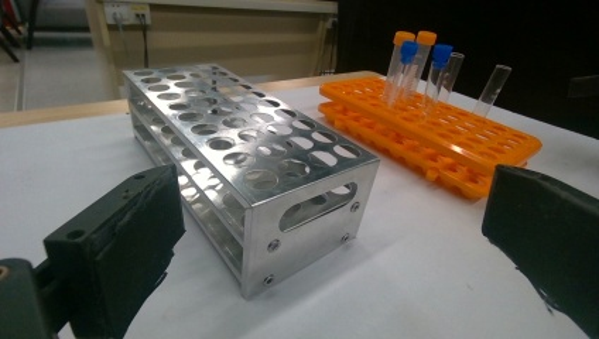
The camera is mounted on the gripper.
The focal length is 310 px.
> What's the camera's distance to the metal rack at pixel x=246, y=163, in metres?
0.181 metres.
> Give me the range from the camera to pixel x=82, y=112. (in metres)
0.422 metres.
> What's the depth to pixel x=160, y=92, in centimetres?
26.4 centimetres.
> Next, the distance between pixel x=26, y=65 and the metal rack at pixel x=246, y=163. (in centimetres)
326.1 centimetres.
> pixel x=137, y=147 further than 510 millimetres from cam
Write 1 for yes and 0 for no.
0
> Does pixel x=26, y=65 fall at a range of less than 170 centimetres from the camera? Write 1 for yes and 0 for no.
0
